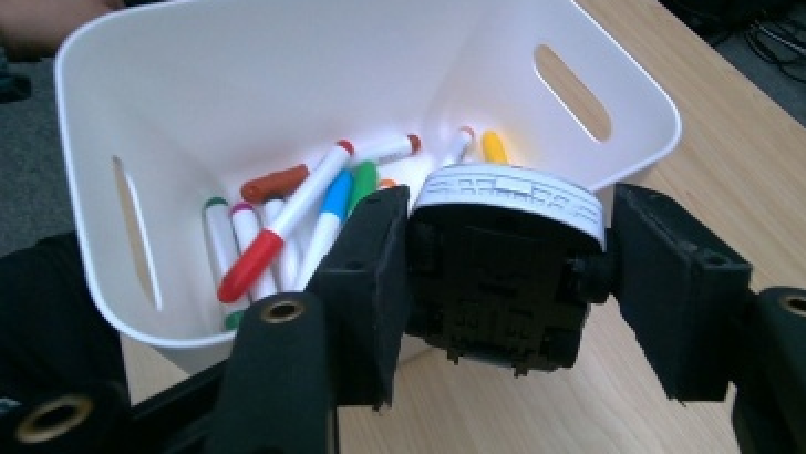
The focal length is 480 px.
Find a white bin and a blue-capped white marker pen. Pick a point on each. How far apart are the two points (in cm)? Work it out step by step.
White bin: pixel (215, 85), depth ≈ 27.5 cm
Blue-capped white marker pen: pixel (333, 207), depth ≈ 32.2 cm
Difference in the image plane ≈ 9.0 cm
Depth difference = 32.2 - 27.5 = 4.7 cm
Straight-line distance = √(difference in the image plane² + depth difference²) = √(9.0² + 4.7²) = 10.2 cm
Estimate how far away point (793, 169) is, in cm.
44.2
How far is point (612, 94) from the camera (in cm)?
28.0
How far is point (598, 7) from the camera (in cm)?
55.5
